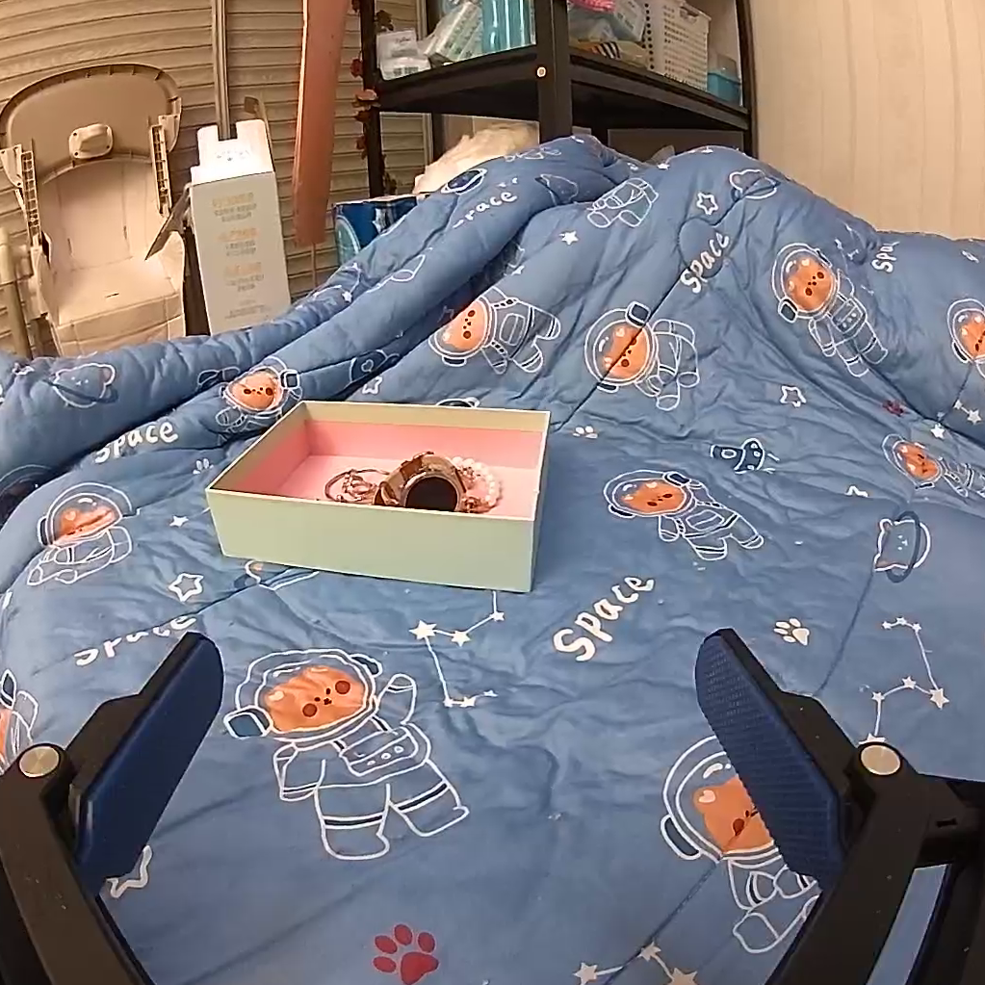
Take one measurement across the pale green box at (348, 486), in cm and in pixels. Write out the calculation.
Physical size ≈ 21.9 cm
Endpoints: (218, 476), (540, 502)
Apparent size = √((540 − 218)² + (502 − 476)²) = 323 px
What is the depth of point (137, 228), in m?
1.28
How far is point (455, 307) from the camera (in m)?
0.59
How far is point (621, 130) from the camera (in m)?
1.39
